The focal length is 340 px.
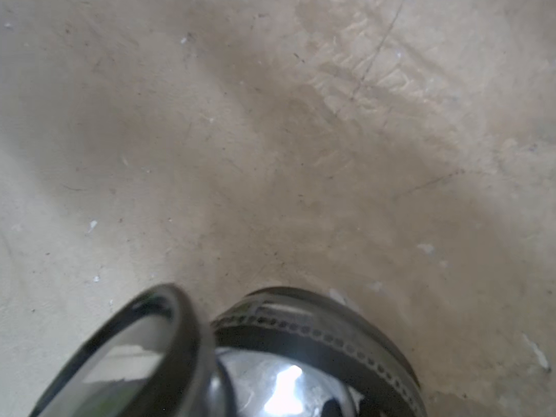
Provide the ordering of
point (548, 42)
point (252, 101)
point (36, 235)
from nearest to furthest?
1. point (548, 42)
2. point (252, 101)
3. point (36, 235)

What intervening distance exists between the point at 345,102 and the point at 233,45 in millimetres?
48

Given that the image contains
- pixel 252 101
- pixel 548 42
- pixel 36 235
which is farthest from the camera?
pixel 36 235

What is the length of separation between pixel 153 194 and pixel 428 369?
0.115 metres

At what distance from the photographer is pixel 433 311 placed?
0.098 m

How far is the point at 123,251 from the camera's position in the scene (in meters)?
0.148

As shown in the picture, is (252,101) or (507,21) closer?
(507,21)

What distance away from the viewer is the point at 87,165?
0.519 ft

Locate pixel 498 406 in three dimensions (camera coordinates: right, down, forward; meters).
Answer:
(0.065, 0.054, 0.089)

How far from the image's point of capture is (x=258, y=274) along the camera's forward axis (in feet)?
0.406

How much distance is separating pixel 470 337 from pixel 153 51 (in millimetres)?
149

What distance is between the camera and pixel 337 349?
0.281 feet

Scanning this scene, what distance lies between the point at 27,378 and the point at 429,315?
167mm

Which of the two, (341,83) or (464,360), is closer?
(464,360)

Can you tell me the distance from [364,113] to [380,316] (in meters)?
0.062

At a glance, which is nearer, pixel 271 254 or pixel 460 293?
pixel 460 293

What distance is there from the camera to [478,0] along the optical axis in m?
0.099

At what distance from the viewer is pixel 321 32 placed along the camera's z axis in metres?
0.120

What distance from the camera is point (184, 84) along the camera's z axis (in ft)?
0.463

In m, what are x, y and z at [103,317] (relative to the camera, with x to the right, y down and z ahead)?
(-0.066, 0.040, 0.150)

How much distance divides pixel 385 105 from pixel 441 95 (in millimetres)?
18

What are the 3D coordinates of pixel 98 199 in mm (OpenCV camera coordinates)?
(-69, -3, 155)

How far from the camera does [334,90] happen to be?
0.382 ft
